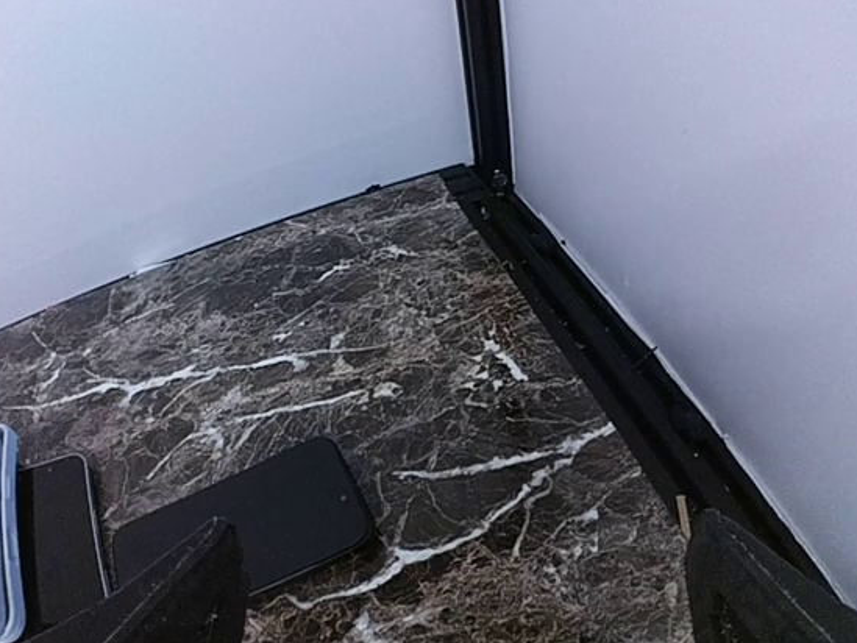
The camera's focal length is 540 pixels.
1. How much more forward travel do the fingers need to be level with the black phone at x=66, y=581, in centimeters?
5.3 cm
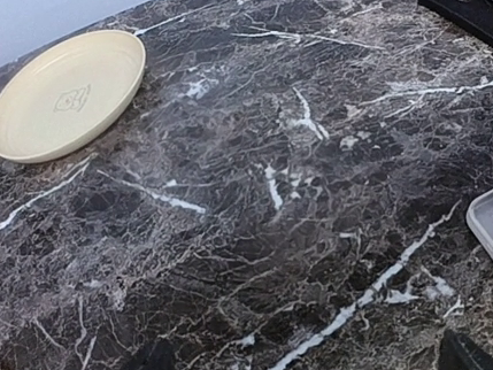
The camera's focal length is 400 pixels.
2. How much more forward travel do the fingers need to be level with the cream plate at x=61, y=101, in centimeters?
30.2 cm
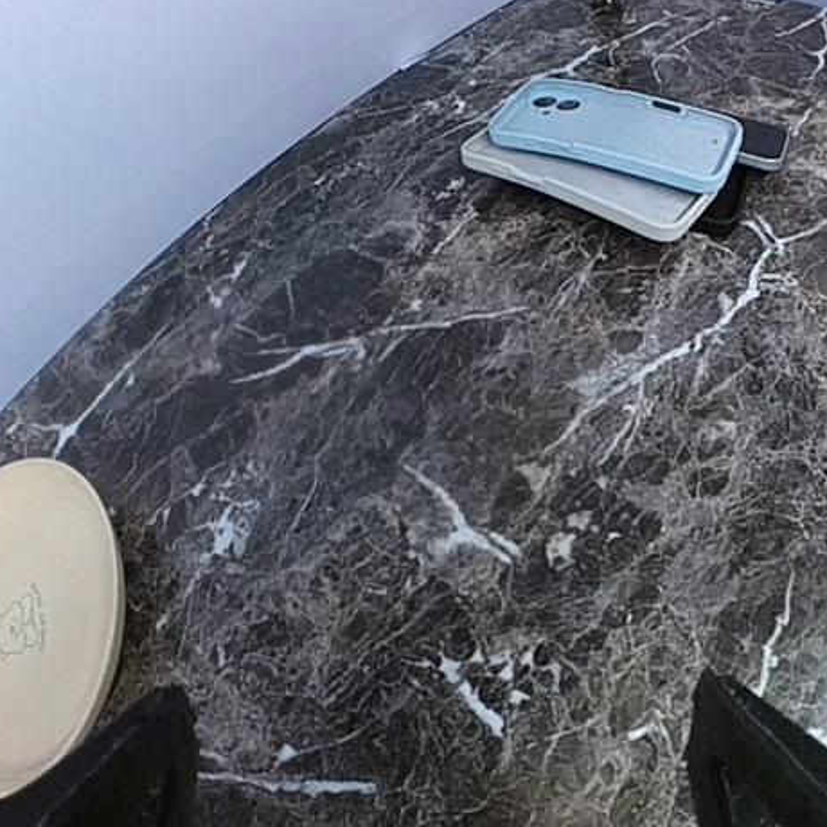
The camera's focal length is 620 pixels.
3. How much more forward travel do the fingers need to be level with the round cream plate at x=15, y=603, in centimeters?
15.2 cm
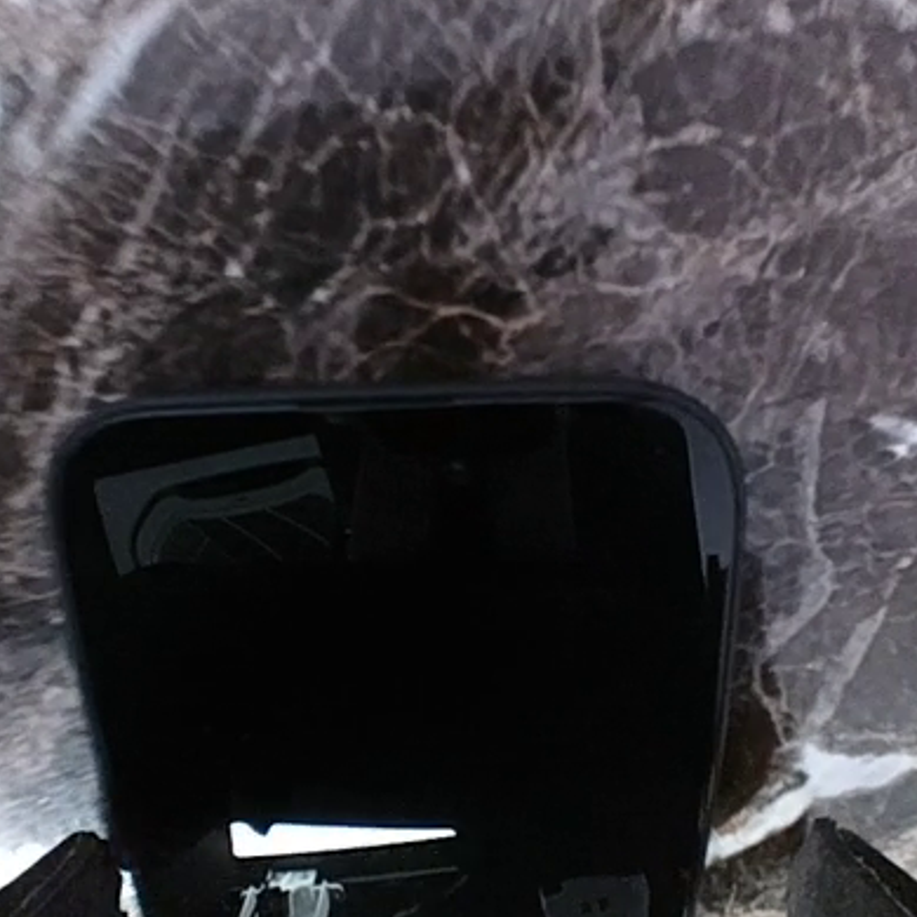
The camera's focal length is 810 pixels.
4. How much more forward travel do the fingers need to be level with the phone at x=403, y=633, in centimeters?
1.1 cm
